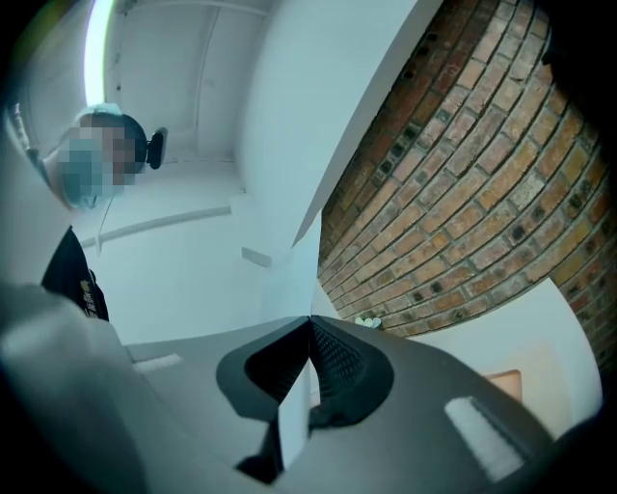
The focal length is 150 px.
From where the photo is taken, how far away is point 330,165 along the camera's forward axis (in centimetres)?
45.6

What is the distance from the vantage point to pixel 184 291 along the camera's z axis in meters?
0.742

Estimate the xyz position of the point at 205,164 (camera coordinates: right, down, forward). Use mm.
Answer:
(-1209, -920, 1360)

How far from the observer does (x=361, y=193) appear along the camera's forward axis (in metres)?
0.539

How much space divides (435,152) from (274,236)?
0.909 meters

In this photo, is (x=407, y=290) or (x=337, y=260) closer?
(x=407, y=290)

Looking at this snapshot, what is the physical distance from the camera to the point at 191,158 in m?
1.292

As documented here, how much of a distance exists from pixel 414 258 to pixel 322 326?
476mm

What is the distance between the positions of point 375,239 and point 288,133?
0.609m

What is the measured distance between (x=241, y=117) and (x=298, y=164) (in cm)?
123.8

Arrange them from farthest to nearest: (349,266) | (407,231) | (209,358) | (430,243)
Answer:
(349,266)
(407,231)
(430,243)
(209,358)

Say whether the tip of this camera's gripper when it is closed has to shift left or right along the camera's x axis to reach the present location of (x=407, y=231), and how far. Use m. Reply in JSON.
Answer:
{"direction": "right", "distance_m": 0.325}

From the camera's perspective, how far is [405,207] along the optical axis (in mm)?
415

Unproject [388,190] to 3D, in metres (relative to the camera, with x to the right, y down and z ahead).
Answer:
(0.268, -0.181, 0.446)

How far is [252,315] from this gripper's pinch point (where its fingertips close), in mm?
876

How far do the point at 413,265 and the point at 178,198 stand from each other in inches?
67.49

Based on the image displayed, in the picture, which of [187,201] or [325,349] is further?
[187,201]

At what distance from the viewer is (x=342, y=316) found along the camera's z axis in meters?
0.795

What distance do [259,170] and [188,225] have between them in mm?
739

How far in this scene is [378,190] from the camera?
47.9 centimetres

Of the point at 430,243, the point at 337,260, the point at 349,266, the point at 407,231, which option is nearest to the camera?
the point at 430,243

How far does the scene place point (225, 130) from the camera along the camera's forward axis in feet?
4.212

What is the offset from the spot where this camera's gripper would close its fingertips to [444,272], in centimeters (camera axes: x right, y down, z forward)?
(41.3, 3.4, 23.7)

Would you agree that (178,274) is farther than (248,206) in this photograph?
No

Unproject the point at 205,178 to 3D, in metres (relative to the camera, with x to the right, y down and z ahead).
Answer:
(-1.088, -0.687, 1.260)

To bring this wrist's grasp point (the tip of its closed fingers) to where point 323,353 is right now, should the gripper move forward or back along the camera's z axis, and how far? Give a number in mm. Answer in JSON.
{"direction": "back", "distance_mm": 25}

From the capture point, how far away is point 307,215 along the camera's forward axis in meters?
0.638
